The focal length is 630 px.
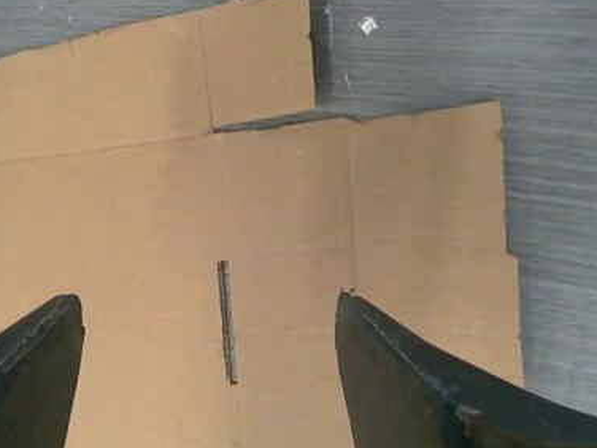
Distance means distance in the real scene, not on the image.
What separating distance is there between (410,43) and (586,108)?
0.235 ft

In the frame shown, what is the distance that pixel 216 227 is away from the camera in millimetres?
298

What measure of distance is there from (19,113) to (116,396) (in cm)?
16.4

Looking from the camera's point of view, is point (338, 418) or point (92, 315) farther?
point (92, 315)

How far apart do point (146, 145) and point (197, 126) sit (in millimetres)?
30

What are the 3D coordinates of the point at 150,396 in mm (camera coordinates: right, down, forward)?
(-76, 89, 312)

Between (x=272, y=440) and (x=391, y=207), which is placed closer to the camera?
(x=391, y=207)

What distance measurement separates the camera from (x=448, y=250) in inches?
10.55

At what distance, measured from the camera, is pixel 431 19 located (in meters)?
0.27

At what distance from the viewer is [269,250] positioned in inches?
11.45

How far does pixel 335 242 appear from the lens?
0.28 meters

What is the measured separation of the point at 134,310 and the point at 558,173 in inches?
7.97

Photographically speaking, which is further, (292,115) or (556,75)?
(292,115)

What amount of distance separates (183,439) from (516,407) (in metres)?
0.26

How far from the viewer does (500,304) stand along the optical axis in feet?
0.86

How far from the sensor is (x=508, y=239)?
261 mm

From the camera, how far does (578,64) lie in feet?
0.82

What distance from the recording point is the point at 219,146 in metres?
0.29

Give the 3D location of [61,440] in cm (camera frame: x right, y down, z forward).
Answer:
(-4.9, 4.5, 12.2)

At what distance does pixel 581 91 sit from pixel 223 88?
0.488 feet

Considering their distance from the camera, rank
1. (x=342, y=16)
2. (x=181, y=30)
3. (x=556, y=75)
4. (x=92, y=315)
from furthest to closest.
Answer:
(x=92, y=315), (x=181, y=30), (x=342, y=16), (x=556, y=75)

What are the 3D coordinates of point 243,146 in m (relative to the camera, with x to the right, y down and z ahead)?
(-0.026, -0.036, 0.292)

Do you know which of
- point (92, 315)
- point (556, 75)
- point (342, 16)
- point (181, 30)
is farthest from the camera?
point (92, 315)
